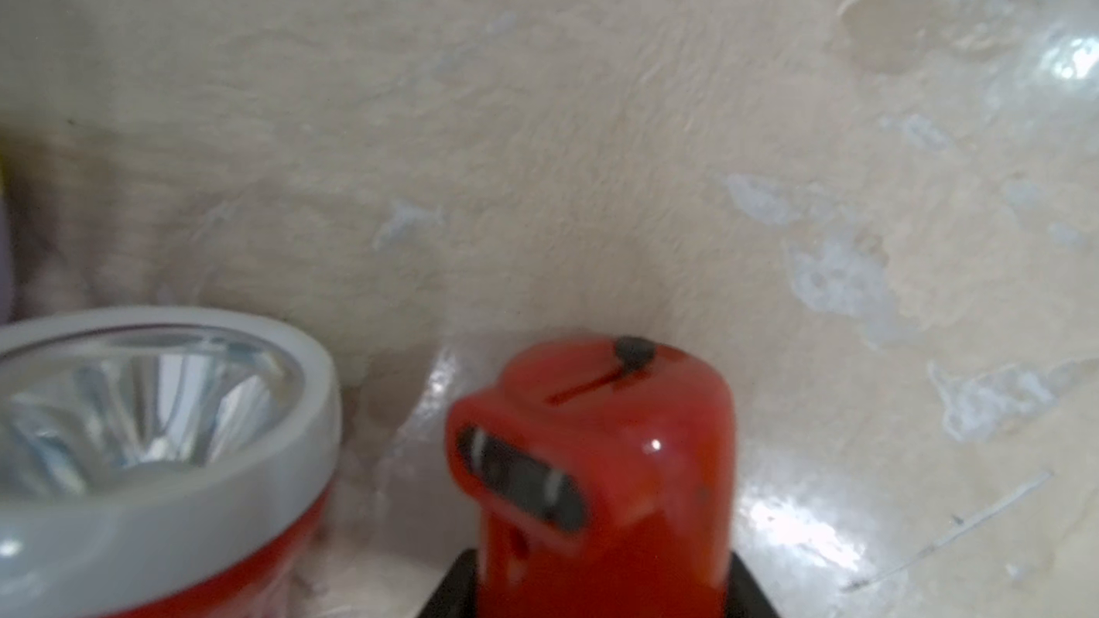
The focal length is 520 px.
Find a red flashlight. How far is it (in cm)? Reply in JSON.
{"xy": [631, 554], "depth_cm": 6.8}
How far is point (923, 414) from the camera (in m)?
0.092
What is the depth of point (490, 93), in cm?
8.3
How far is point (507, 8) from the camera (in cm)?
8.0
